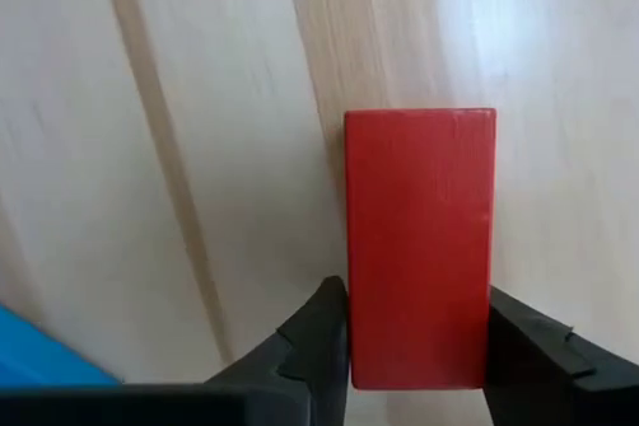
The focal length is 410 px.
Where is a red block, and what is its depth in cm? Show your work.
Pixel: (419, 149)
Edges: (420, 109), (420, 388)
Size in the image = 388 - 109 = 279 px
Physical size ≈ 5.6 cm
Depth = focal length · physical size / size in the image = 410 · 5.6 / 279 = 8.2 cm
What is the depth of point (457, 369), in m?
0.085
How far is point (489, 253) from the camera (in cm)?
8.0
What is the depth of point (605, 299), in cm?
11.7
